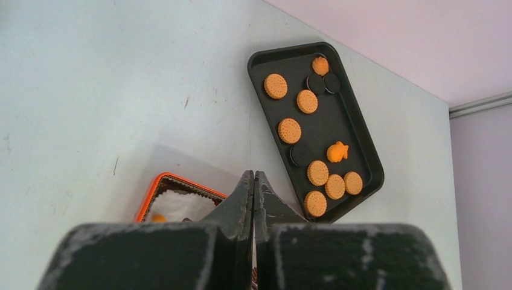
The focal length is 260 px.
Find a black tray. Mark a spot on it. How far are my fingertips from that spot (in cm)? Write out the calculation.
Where the fingertips would meet: pixel (254, 176), depth ≈ 14.9 cm
Black tray: pixel (335, 124), depth ≈ 56.1 cm
Forward = object depth − fingertip depth = 56.1 − 14.9 = 41.2 cm
Right of the fingertips ≈ 17.0 cm
Down from the fingertips ≈ -6.5 cm
Distance = √(forward² + right² + down²) = √(41.2² + 17.0² + (-6.5)²) = 45.0 cm
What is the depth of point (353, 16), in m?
0.536
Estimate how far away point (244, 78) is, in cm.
47.4
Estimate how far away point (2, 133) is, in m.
0.302
